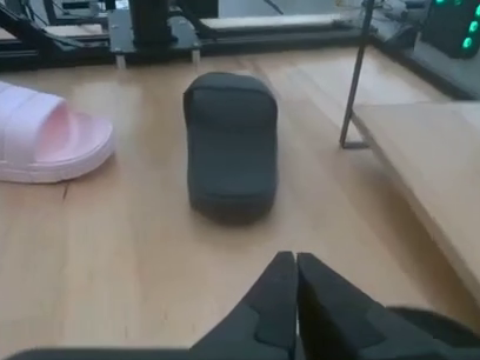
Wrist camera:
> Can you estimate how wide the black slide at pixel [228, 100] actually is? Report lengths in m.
0.082 m
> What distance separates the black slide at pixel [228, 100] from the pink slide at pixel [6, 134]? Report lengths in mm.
196 mm
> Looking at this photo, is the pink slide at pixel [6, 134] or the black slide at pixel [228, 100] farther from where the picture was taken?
the black slide
